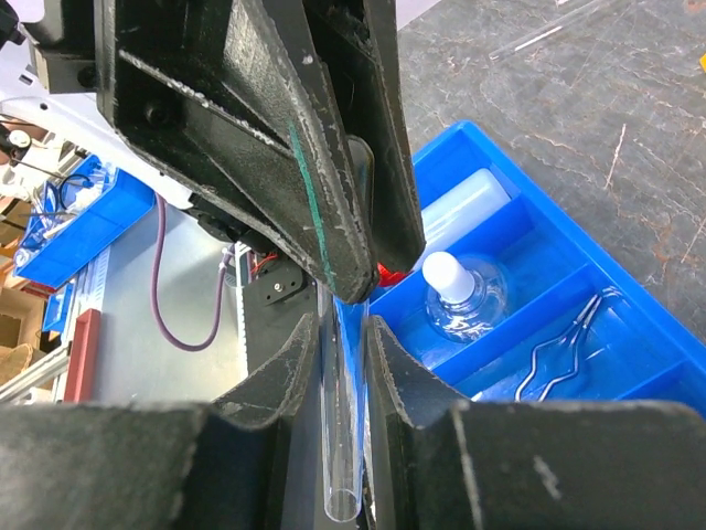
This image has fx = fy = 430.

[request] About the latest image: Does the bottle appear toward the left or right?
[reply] Right.
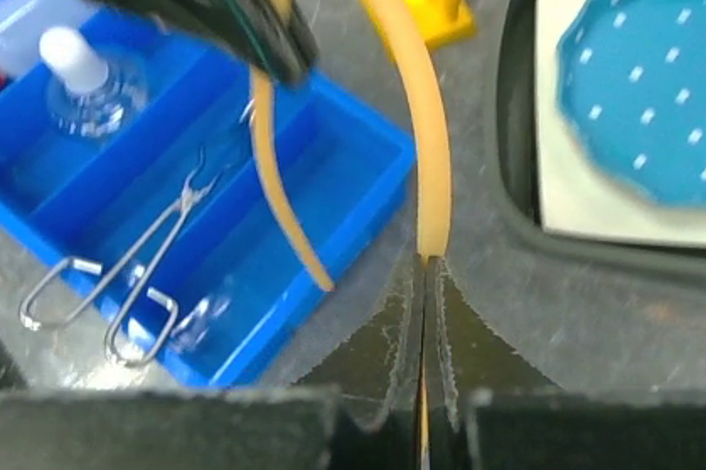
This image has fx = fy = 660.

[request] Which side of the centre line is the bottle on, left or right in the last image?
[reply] Left.
